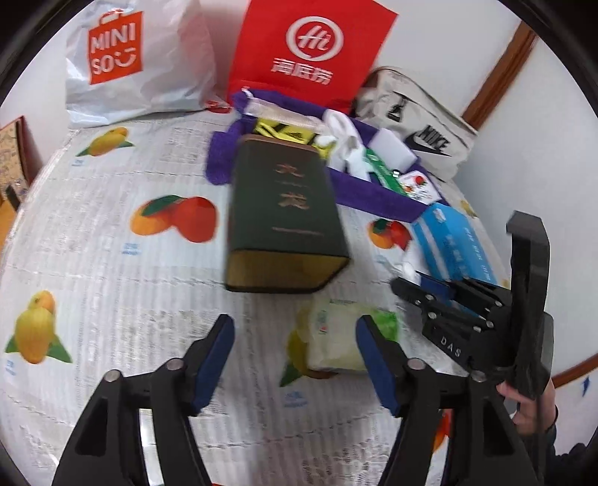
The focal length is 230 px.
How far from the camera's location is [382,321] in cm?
17.4

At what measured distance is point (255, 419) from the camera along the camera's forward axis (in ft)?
0.410

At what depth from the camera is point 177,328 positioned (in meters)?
0.140

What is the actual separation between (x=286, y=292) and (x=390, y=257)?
13.7cm

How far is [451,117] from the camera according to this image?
0.366m

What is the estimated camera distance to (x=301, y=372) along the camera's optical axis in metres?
0.153

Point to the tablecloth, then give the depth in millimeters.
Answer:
(131,292), 139 millimeters

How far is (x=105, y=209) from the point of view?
15.9 cm

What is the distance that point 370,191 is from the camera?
249 millimetres

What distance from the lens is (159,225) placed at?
0.173m

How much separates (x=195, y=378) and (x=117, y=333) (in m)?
0.105

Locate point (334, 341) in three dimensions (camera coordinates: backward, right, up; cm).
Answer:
(-14.5, 2.6, -5.4)

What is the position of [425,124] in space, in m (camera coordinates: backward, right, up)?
(-0.365, 0.274, 0.285)

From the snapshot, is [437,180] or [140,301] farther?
[437,180]

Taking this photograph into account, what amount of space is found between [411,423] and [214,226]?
19.4cm

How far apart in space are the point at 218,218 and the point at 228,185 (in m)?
0.046

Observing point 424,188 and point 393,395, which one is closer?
point 393,395

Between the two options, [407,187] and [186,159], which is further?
[407,187]
